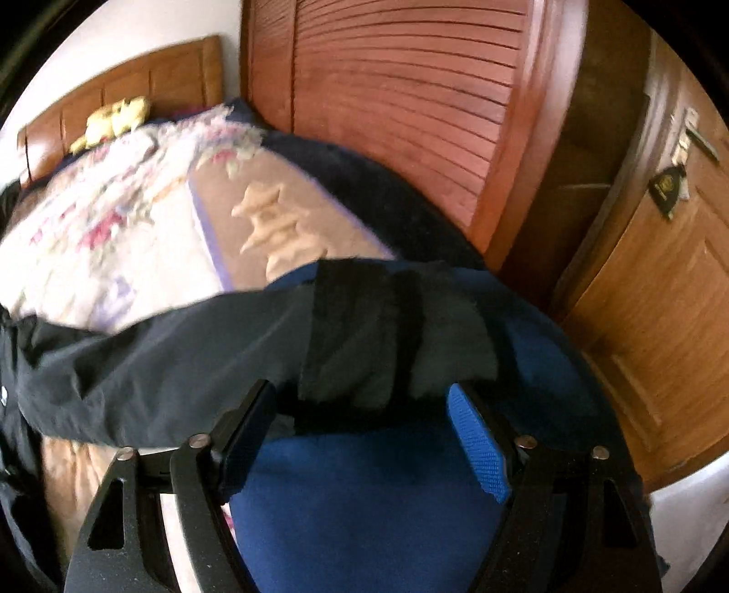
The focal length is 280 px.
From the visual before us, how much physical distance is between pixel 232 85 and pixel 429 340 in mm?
1838

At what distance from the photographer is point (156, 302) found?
0.285 m

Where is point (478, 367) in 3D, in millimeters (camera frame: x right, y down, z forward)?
(51, 26, 117)

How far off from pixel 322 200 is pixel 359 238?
9.2cm

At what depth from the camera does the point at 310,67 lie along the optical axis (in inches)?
19.26

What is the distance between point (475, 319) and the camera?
0.418 feet

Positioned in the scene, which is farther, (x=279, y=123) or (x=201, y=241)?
(x=279, y=123)

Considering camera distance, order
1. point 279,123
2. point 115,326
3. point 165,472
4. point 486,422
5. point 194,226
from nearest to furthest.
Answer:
1. point 165,472
2. point 486,422
3. point 115,326
4. point 194,226
5. point 279,123

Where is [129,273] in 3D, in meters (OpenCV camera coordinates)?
(-0.342, -0.051, 0.321)

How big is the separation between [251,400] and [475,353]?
0.304ft

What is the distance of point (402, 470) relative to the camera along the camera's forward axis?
0.116 meters

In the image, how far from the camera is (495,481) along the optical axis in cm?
6.2

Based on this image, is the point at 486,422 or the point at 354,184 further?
the point at 354,184

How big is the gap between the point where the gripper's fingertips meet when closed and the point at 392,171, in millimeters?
383

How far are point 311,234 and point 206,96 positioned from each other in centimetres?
156.8

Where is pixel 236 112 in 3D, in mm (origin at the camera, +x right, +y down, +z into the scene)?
(-542, -844, 950)

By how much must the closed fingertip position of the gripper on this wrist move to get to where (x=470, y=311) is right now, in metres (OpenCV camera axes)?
(0.050, -0.035, 0.000)

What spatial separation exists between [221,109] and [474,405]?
150.1 cm

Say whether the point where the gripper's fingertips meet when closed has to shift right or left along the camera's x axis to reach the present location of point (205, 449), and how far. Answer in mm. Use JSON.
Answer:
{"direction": "left", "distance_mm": 44}

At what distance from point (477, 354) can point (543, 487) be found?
2.91 inches

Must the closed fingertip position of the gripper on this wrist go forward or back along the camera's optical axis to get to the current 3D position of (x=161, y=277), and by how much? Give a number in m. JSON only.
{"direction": "forward", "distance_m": 0.182}

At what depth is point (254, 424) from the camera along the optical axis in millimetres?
84

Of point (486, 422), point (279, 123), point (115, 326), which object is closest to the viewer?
point (486, 422)

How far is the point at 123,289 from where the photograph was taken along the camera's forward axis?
0.983ft

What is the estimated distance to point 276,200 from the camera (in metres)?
0.355

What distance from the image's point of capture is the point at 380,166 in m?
0.424

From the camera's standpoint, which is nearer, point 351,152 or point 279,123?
point 351,152
